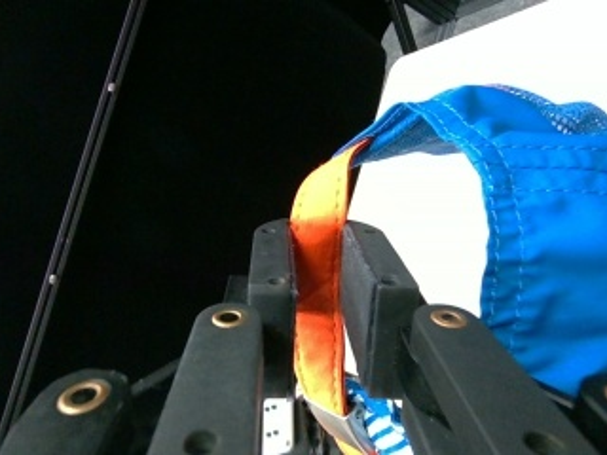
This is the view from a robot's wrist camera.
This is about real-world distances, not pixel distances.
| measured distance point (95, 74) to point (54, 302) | 60.4 centimeters |
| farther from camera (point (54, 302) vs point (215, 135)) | point (215, 135) |
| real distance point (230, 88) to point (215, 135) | 15.2 centimeters |
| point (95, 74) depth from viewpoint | 102.9 centimeters |
